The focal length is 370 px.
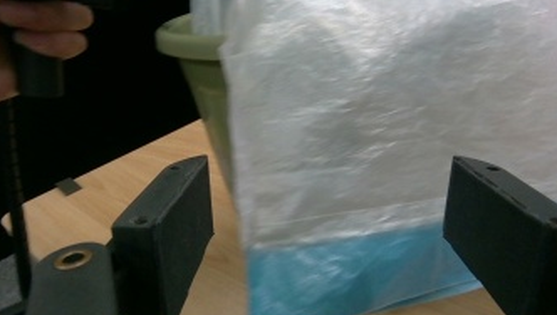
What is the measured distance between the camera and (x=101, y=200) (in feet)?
1.468

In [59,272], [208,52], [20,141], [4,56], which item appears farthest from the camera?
[20,141]

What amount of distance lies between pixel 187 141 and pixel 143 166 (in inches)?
3.20

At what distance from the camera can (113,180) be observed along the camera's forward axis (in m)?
0.486

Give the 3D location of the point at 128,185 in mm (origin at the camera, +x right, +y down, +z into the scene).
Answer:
(-189, 35, 468)

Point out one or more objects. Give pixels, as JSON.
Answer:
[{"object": "blue hem", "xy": [344, 277]}]

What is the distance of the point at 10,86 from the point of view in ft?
0.706

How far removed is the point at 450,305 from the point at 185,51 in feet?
0.780

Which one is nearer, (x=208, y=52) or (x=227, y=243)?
(x=208, y=52)

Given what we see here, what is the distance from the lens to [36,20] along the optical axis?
197mm

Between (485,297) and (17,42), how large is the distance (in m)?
0.335

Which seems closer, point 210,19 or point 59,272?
point 59,272

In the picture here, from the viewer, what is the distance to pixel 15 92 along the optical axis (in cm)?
22.2

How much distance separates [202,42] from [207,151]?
1.154 ft

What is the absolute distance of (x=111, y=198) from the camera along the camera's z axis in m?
0.447

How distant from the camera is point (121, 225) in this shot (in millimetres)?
71

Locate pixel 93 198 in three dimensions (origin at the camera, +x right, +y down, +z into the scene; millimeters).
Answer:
(-225, 50, 453)

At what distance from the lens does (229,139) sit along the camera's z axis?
218mm
